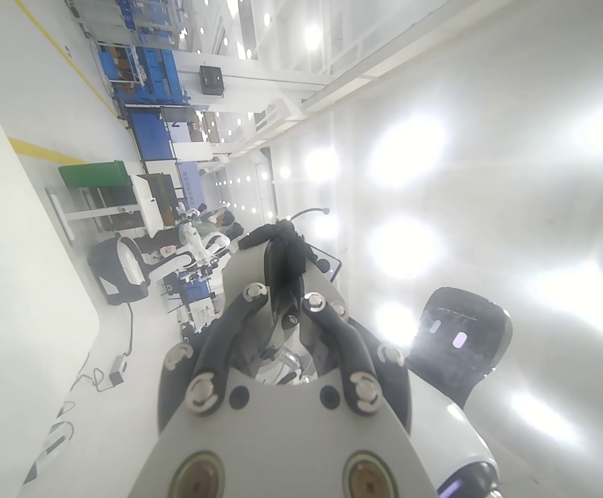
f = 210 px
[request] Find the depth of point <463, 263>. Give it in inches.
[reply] 203.3 inches
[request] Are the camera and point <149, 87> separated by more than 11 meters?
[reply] No
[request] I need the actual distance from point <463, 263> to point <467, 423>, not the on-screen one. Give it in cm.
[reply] 621.3 centimeters
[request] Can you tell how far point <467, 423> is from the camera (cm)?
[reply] 36.9 centimeters
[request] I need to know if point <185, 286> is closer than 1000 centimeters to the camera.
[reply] Yes
